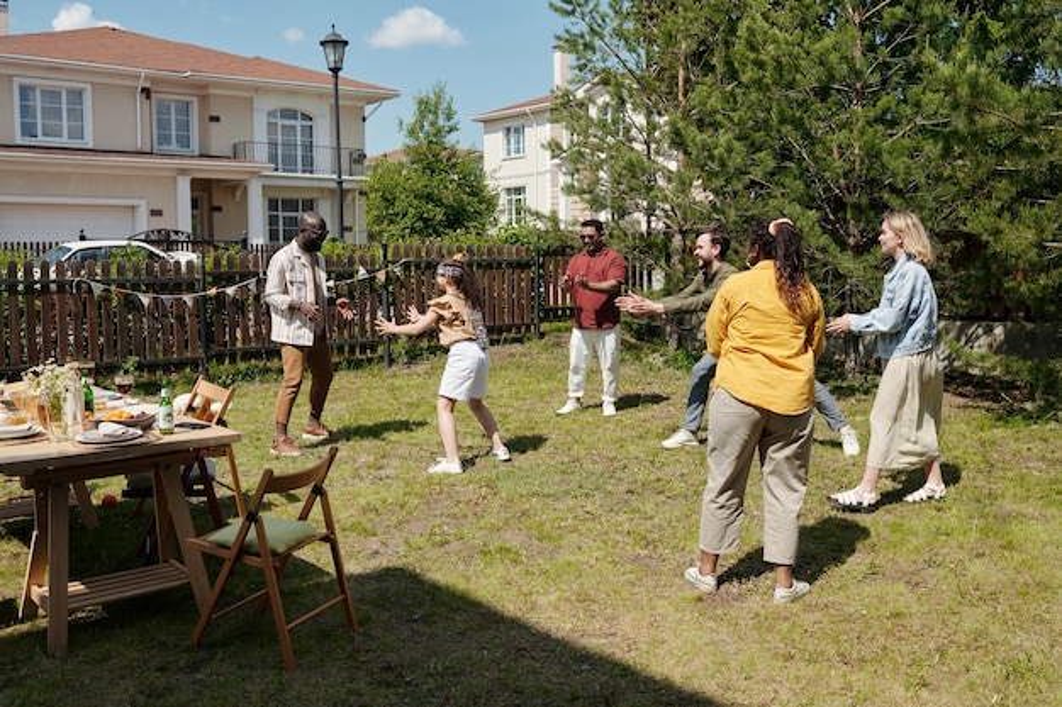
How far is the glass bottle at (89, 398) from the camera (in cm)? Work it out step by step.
Endpoints: (87, 378), (90, 419)
Real size ~ 22.7 cm
Apparent size = sqrt((90 - 87)**2 + (419 - 378)**2) = 41 px
Focal length ~ 1000 px
Distance from the camera = focal length * real size / apparent size = 1000 * 22.7 / 41 = 553.7 cm
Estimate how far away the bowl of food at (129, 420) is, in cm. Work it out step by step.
Endpoints: (99, 417), (156, 421)
Real size ~ 29.6 cm
Apparent size = sqrt((156 - 99)**2 + (421 - 417)**2) = 57 px
Distance from the camera = focal length * real size / apparent size = 1000 * 29.6 / 57 = 519.3 cm
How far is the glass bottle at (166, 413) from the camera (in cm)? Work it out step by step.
Endpoints: (165, 387), (165, 434)
Real size ~ 24.7 cm
Apparent size = 434 - 387 = 47 px
Distance from the camera = focal length * real size / apparent size = 1000 * 24.7 / 47 = 525.5 cm
